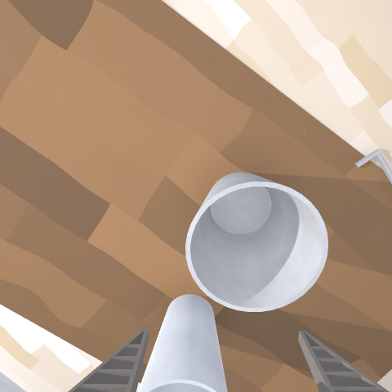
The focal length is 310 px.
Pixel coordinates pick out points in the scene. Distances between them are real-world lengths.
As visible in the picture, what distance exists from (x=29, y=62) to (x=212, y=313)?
0.272m

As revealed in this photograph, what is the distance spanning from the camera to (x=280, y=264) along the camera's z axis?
226 millimetres

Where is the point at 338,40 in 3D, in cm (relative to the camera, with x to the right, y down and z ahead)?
(11.3, -12.3, 24.3)

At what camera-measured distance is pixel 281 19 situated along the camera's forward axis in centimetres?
24.1

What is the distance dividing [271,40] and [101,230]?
22.2cm

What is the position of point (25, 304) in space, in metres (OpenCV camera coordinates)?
(-0.174, 0.111, 0.318)

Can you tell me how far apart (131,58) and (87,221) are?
0.150 meters

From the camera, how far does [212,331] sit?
0.866 feet

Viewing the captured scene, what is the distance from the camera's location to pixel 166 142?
269mm

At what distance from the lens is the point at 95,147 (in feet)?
0.894

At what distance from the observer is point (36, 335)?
329mm

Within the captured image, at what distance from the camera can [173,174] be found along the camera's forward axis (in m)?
0.276

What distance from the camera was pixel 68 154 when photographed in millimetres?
275

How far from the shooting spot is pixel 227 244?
264 millimetres

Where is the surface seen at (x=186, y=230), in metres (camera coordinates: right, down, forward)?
(-0.009, 0.033, 0.290)

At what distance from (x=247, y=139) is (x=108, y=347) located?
25.8 centimetres
